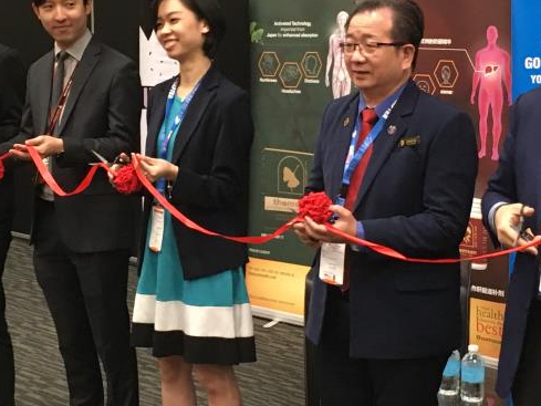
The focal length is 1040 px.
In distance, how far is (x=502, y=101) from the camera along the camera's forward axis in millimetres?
4397

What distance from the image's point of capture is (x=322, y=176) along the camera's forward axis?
2614 millimetres

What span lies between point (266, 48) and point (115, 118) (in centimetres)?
238

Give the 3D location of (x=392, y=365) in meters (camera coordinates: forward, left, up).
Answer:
(2.41, -0.28, -0.38)

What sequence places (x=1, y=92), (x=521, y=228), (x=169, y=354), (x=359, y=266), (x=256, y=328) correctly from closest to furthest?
(x=521, y=228), (x=359, y=266), (x=169, y=354), (x=1, y=92), (x=256, y=328)

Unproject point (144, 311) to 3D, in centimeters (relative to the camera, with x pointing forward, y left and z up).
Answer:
(301, 36, -31)

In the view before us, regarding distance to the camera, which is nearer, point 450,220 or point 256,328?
point 450,220

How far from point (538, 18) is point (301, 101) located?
164 centimetres

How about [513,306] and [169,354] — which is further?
[169,354]

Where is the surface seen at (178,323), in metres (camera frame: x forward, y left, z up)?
(2.96, 0.26, -0.34)

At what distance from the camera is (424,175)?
236cm

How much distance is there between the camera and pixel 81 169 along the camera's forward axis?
10.6 ft

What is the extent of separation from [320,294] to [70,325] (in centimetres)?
125

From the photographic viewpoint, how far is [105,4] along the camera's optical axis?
6969mm

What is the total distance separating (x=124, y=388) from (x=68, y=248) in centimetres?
51

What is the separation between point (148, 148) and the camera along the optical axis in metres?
2.95

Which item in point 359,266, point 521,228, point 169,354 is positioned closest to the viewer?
point 521,228

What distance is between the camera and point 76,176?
3.22 metres

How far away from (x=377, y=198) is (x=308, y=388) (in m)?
1.80

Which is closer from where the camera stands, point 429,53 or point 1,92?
point 1,92

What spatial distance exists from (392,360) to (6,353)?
1.84 metres

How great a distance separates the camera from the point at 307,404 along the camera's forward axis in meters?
4.02

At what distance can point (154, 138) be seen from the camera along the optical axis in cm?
294
